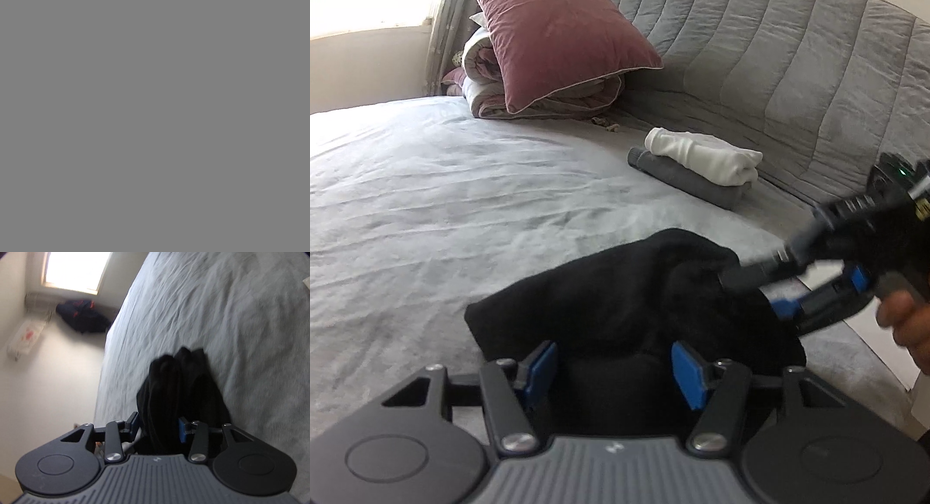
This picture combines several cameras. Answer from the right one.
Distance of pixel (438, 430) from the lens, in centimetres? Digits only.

5.5

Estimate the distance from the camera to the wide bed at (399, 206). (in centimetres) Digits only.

30.6

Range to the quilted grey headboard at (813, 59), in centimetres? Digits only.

58.3

